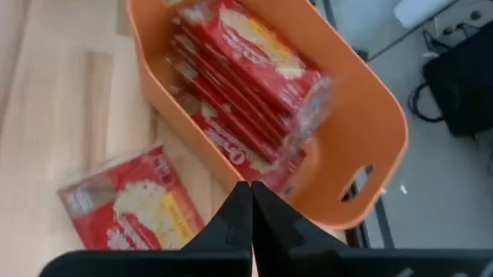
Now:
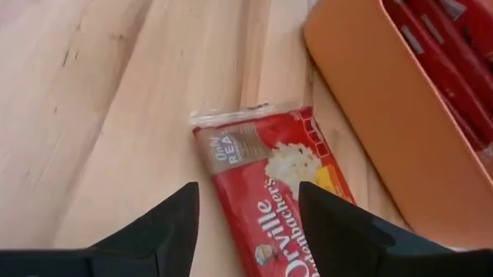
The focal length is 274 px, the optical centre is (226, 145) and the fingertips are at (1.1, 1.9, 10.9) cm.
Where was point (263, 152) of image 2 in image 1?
[111, 195]
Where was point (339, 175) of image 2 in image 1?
[184, 195]
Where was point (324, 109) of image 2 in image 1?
[168, 142]
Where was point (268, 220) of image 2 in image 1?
[117, 241]
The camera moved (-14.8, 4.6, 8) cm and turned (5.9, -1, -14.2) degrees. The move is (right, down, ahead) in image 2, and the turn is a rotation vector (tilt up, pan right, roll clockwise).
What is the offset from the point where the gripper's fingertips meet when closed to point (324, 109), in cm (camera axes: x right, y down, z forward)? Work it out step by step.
Same point in image 1: (168, 142)
Lens distortion: small
Without the rotation = (168, 142) rotated by (-5.9, 1, 14.2) degrees = (172, 156)
Disparity in x = 172 - 324 = -152 px
Pixels from centre = 172 - 226 = -54 px
Depth = (focal length * move right - pixels from centre * move ahead) / disparity = (274 * (-14.8) - (-54) * 8) / (-152) = (-4055.2 - (-432)) / (-152) = -3623.2 / (-152) = 23.8 cm
Right of the camera = (x - centre x) * depth / focal length = (324 - 226) * 23.8 / 274 = 8.5 cm
Down from the camera = (y - centre y) * depth / focal length = (109 - 145) * 23.8 / 274 = -3.1 cm
Offset = (right, down, depth) - fingertips = (8.5, -3.1, 23.8) - (1.1, 1.9, 10.9) = (7.4, -5.0, 12.9) cm
Would the fingertips close on that exact spot? no
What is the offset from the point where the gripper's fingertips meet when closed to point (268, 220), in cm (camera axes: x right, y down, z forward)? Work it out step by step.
Same point in image 1: (117, 241)
Lens distortion: small
Without the rotation = (117, 241) rotated by (-5.9, 1, 14.2) degrees = (94, 242)
Disparity in x = 94 - 268 = -174 px
Pixels from centre = 94 - 226 = -132 px
Depth = (focal length * move right - pixels from centre * move ahead) / disparity = (274 * (-14.8) - (-132) * 8) / (-174) = (-4055.2 - (-1056)) / (-174) = -2999.2 / (-174) = 17.2 cm
Right of the camera = (x - centre x) * depth / focal length = (268 - 226) * 17.2 / 274 = 2.6 cm
Down from the camera = (y - centre y) * depth / focal length = (220 - 145) * 17.2 / 274 = 4.7 cm
Offset = (right, down, depth) - fingertips = (2.6, 4.7, 17.2) - (1.1, 1.9, 10.9) = (1.5, 2.8, 6.3) cm
Would the fingertips close on that exact spot? no
